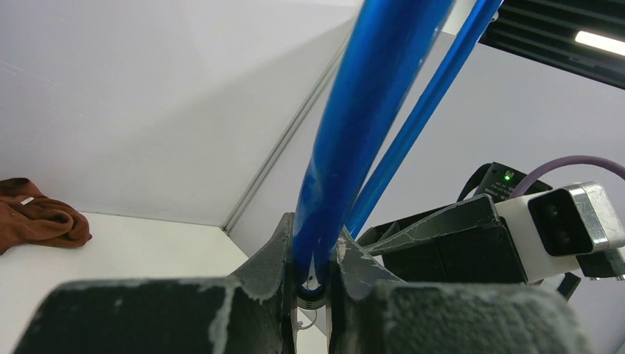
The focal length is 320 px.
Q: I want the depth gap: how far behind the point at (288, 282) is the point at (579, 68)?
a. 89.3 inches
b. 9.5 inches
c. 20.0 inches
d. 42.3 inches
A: a
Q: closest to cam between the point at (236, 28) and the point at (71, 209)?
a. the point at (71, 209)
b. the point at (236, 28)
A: a
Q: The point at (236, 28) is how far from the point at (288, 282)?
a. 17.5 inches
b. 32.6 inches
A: b
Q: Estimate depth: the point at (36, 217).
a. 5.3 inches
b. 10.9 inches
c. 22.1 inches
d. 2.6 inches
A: c
